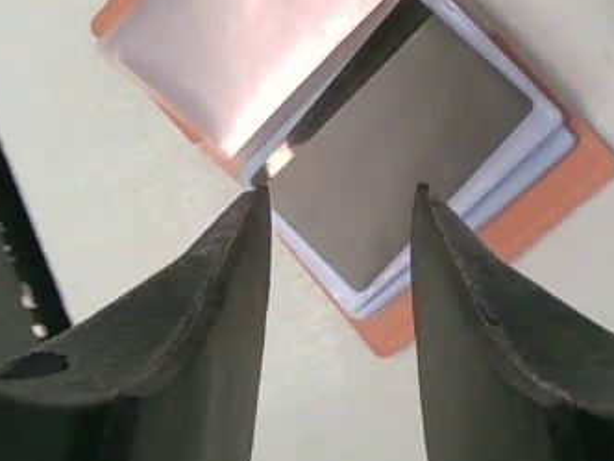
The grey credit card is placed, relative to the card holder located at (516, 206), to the left in this shot.
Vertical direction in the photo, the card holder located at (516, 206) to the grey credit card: up.
